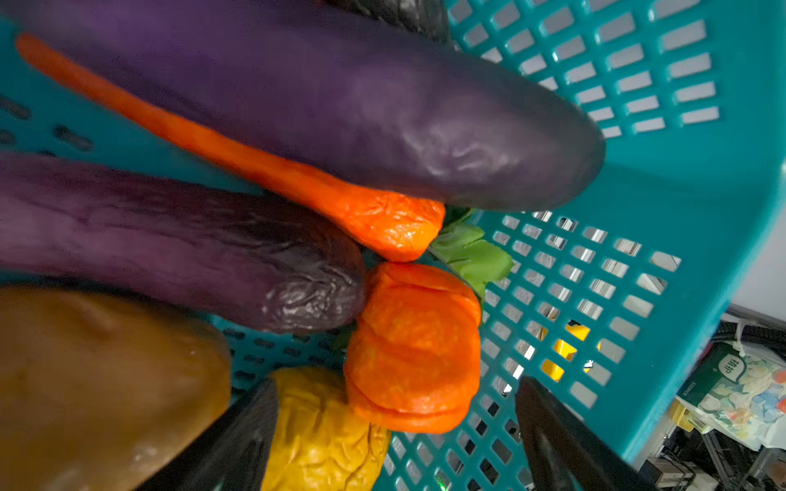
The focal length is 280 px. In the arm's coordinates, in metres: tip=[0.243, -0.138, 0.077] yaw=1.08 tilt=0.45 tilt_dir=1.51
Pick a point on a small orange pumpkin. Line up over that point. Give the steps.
Small orange pumpkin: pixel (414, 348)
Spot straight below the gripper: (386, 379)
Offset right in the picture ≈ 0.011 m
Offset up in the picture ≈ 0.008 m
Picture right, in the arm's axes = (cos(yaw), sin(yaw)) = (cos(1.08), sin(1.08)) = (0.471, 0.882)
Picture up, in the arm's axes = (-sin(yaw), cos(yaw)) = (-0.882, 0.471)
Move = offset right * picture right + offset up * picture up = 0.011 * (0.471, 0.882) + 0.008 * (-0.882, 0.471) = (-0.002, 0.013) m
Target = tip + move = (0.243, -0.138) + (-0.002, 0.013) = (0.241, -0.125) m
Distance to move = sqrt((-0.002)^2 + 0.013^2) = 0.013 m
Lined up before moving (within 0.02 m)? 0.013 < 0.02, so yes
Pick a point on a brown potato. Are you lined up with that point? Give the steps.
Brown potato: pixel (93, 383)
Spot straight below the gripper: (386, 379)
Offset right in the picture ≈ -0.078 m
Offset up in the picture ≈ 0.019 m
Picture right, in the arm's axes = (cos(yaw), sin(yaw)) = (cos(1.08), sin(1.08)) = (0.471, 0.882)
Picture up, in the arm's axes = (-sin(yaw), cos(yaw)) = (-0.882, 0.471)
Move = offset right * picture right + offset up * picture up = -0.078 * (0.471, 0.882) + 0.019 * (-0.882, 0.471) = (-0.053, -0.060) m
Target = tip + move = (0.243, -0.138) + (-0.053, -0.060) = (0.190, -0.198) m
Distance to move = sqrt((-0.053)^2 + (-0.060)^2) = 0.080 m
Lined up (within 0.02 m)? 0.080 >= 0.02, so no
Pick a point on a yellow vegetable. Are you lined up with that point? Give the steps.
Yellow vegetable: pixel (324, 429)
Spot straight below the gripper: (386, 379)
Offset right in the picture ≈ -0.022 m
Offset up in the picture ≈ -0.027 m
Picture right, in the arm's axes = (cos(yaw), sin(yaw)) = (cos(1.08), sin(1.08)) = (0.471, 0.882)
Picture up, in the arm's axes = (-sin(yaw), cos(yaw)) = (-0.882, 0.471)
Move = offset right * picture right + offset up * picture up = -0.022 * (0.471, 0.882) + (-0.027) * (-0.882, 0.471) = (0.013, -0.032) m
Target = tip + move = (0.243, -0.138) + (0.013, -0.032) = (0.256, -0.170) m
Distance to move = sqrt(0.013^2 + (-0.032)^2) = 0.035 m
Lined up (within 0.02 m)? 0.035 >= 0.02, so no
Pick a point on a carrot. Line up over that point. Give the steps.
Carrot: pixel (255, 170)
Spot straight below the gripper: (386, 379)
Offset right in the picture ≈ -0.035 m
Offset up in the picture ≈ 0.068 m
Picture right, in the arm's axes = (cos(yaw), sin(yaw)) = (cos(1.08), sin(1.08)) = (0.471, 0.882)
Picture up, in the arm's axes = (-sin(yaw), cos(yaw)) = (-0.882, 0.471)
Move = offset right * picture right + offset up * picture up = -0.035 * (0.471, 0.882) + 0.068 * (-0.882, 0.471) = (-0.076, 0.001) m
Target = tip + move = (0.243, -0.138) + (-0.076, 0.001) = (0.167, -0.137) m
Distance to move = sqrt((-0.076)^2 + 0.001^2) = 0.076 m
Lined up before moving (within 0.02 m)? 0.076 >= 0.02, so no
